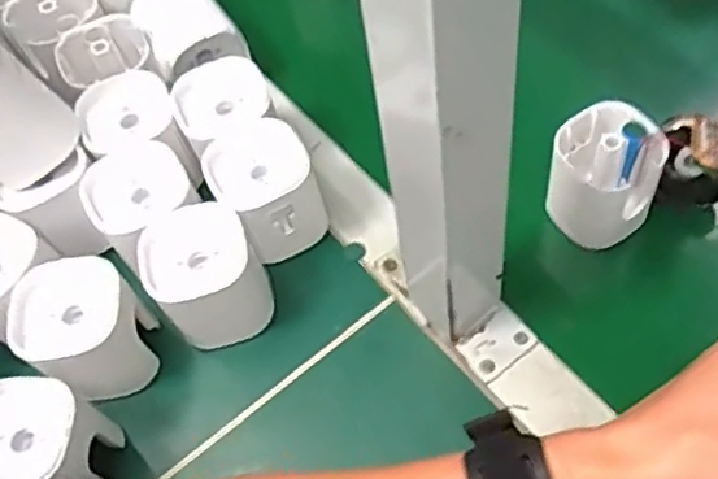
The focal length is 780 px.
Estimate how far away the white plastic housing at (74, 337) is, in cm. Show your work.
Opposite edges: (9, 348), (151, 348)
Real size ≈ 7.5 cm
Size in pixels = 151 - 9 = 142 px
Distance = focal length × real size / size in pixels = 780 × 7.5 / 142 = 41.2 cm
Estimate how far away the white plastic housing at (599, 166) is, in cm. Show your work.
Opposite edges: (604, 100), (604, 249)
Real size ≈ 8.6 cm
Size in pixels = 249 - 100 = 149 px
Distance = focal length × real size / size in pixels = 780 × 8.6 / 149 = 45.0 cm
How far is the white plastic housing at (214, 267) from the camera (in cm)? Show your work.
Opposite edges: (171, 212), (238, 343)
Real size ≈ 8.0 cm
Size in pixels = √((238 - 171)² + (343 - 212)²) = 147 px
Distance = focal length × real size / size in pixels = 780 × 8.0 / 147 = 42.4 cm
